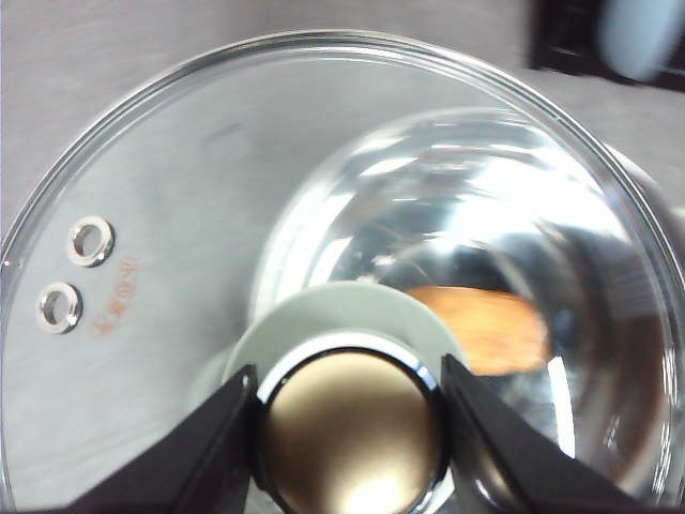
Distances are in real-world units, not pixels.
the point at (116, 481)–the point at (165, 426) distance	33.5 cm
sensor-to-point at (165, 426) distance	36.5 cm
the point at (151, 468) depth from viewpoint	6.8 cm
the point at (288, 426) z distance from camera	9.1 cm
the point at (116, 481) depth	6.5 cm
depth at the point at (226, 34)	39.8 cm
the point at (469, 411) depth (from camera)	8.3 cm
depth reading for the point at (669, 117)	41.2 cm
